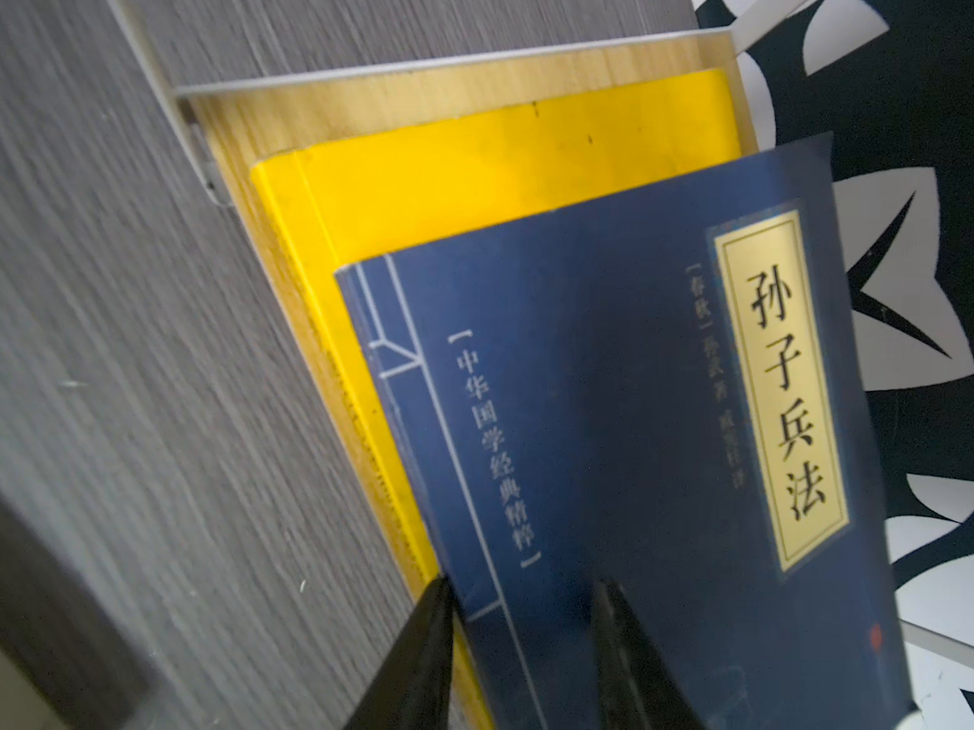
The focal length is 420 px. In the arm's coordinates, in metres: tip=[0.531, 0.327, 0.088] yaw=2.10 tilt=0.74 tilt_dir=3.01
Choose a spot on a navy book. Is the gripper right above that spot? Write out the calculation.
Navy book: at (610, 351)
Spot straight below the gripper: (525, 598)
Gap right in the image ≈ 0.015 m
Gap up in the image ≈ 0.051 m
Image right, in the arm's axes = (cos(yaw), sin(yaw)) = (cos(2.10), sin(2.10)) = (-0.505, 0.863)
Image up, in the arm's axes = (-sin(yaw), cos(yaw)) = (-0.863, -0.505)
Move = gap right * image right + gap up * image up = 0.015 * (-0.505, 0.863) + 0.051 * (-0.863, -0.505) = (-0.052, -0.013) m
Target = tip + move = (0.531, 0.327) + (-0.052, -0.013) = (0.479, 0.314) m
Distance to move = sqrt((-0.052)^2 + (-0.013)^2) = 0.054 m
Lined up (within 0.02 m)? 0.054 >= 0.02, so no
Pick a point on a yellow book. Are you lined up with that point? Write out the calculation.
Yellow book: at (367, 197)
Spot straight below the gripper: (525, 598)
Gap right in the image ≈ -0.035 m
Gap up in the image ≈ 0.083 m
Image right, in the arm's axes = (cos(yaw), sin(yaw)) = (cos(2.10), sin(2.10)) = (-0.505, 0.863)
Image up, in the arm's axes = (-sin(yaw), cos(yaw)) = (-0.863, -0.505)
Move = gap right * image right + gap up * image up = -0.035 * (-0.505, 0.863) + 0.083 * (-0.863, -0.505) = (-0.054, -0.072) m
Target = tip + move = (0.531, 0.327) + (-0.054, -0.072) = (0.477, 0.255) m
Distance to move = sqrt((-0.054)^2 + (-0.072)^2) = 0.090 m
Lined up (within 0.02 m)? 0.090 >= 0.02, so no
